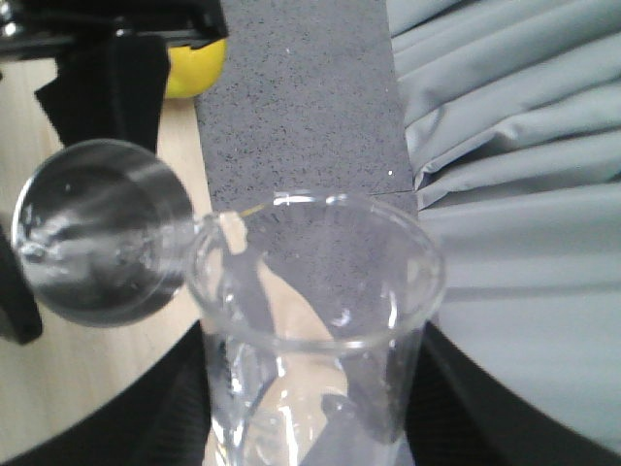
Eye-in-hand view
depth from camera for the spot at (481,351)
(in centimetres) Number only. 60
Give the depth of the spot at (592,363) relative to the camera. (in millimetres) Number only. 514
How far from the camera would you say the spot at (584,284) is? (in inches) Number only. 21
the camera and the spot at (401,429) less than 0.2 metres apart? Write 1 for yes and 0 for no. 1
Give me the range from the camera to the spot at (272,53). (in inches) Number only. 18
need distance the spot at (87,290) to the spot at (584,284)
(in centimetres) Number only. 54
